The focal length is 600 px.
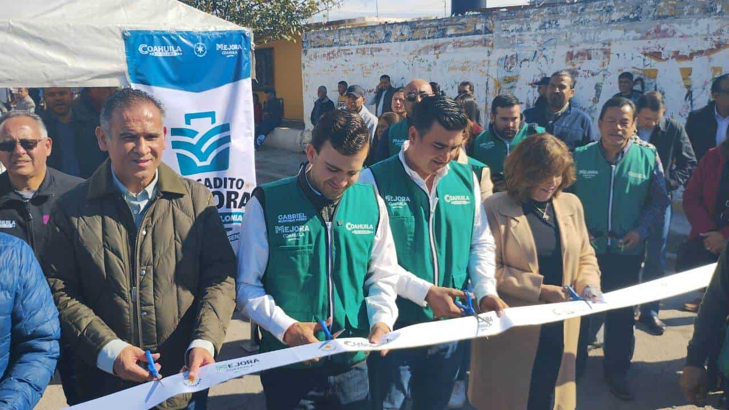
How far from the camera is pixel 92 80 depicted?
398cm

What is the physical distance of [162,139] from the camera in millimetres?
2434

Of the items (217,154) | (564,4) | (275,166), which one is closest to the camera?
(217,154)

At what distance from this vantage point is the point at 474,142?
5258 millimetres

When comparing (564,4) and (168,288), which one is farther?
(564,4)

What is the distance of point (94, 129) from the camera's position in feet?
18.2

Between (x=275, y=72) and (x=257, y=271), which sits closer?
(x=257, y=271)

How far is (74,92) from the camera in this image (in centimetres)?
710

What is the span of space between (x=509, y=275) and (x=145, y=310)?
180 cm

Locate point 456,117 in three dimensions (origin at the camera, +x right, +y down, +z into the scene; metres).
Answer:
(0.44, -0.42, 2.88)

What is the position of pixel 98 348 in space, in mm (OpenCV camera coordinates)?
(-994, 535, 2230)

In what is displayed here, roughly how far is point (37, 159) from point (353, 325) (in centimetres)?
213

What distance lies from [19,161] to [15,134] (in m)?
0.15

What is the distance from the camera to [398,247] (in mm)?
2957

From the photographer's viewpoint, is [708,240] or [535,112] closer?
[708,240]

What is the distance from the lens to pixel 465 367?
4504mm

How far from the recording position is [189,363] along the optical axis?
231cm

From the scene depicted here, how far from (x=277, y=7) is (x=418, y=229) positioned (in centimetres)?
1417

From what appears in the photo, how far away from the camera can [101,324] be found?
7.50 ft

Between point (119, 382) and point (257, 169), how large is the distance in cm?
1242

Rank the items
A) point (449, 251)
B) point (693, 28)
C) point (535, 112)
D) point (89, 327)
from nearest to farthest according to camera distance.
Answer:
point (89, 327), point (449, 251), point (535, 112), point (693, 28)

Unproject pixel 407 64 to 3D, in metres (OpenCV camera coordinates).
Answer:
(0.99, -3.24, 13.78)

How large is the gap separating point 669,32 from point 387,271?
8.29m
